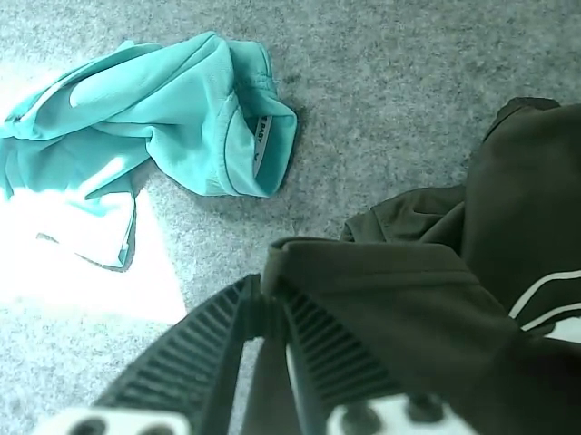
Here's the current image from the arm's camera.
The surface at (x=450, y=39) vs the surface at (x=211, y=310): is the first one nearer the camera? no
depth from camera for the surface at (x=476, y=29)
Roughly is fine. 27 centimeters
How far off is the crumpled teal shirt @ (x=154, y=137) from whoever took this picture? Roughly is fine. 26 centimeters
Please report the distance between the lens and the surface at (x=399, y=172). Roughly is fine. 25 centimeters
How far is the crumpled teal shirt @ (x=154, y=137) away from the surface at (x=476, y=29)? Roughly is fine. 22 centimeters
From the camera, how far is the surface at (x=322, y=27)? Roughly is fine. 29 centimeters
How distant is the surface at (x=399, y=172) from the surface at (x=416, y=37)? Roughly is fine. 9 centimeters
